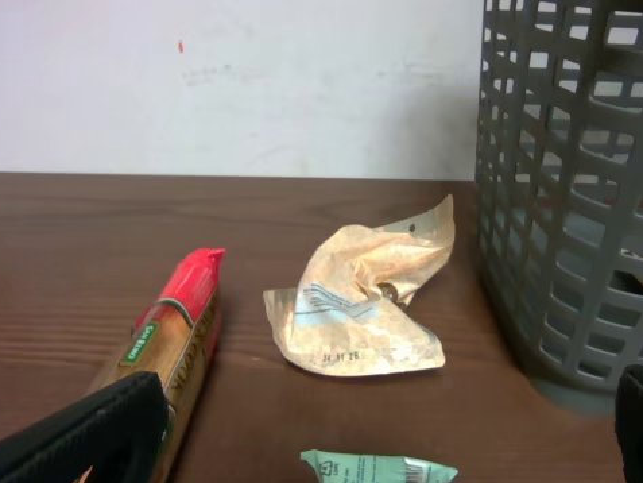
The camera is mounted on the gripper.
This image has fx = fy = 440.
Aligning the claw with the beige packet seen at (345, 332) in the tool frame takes 0.016 meters to the left and 0.115 meters down.
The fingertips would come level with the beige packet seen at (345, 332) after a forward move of 0.173 meters.
